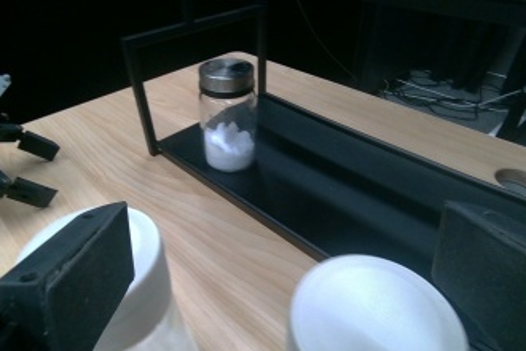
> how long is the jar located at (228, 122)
approximately 11.2 centimetres
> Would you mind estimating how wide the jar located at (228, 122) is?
approximately 5.5 centimetres
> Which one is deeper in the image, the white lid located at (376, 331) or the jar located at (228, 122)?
the jar
